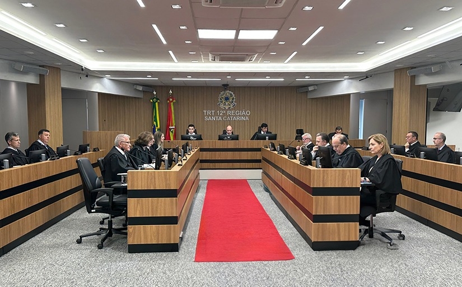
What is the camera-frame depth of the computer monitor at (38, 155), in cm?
541.4
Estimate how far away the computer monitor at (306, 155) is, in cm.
459.0
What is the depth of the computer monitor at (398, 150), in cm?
670.3
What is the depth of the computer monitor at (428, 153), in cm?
559.4
